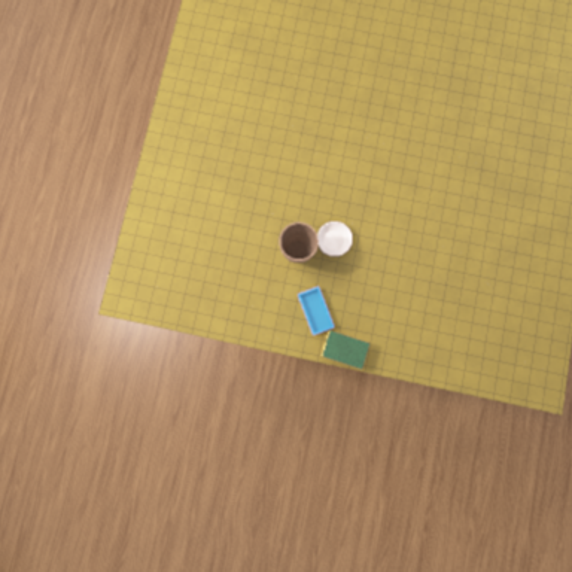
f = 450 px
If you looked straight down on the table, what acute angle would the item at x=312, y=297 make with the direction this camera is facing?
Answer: 21°
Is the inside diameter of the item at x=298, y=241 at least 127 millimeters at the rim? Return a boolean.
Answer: false
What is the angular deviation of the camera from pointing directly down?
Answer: 7°
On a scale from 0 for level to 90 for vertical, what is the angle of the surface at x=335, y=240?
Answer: 2°
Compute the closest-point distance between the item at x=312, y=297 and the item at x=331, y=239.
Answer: 84 millimeters
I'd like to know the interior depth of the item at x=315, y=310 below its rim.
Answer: 14 millimeters
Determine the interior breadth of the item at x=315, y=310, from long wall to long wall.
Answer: 46 millimeters
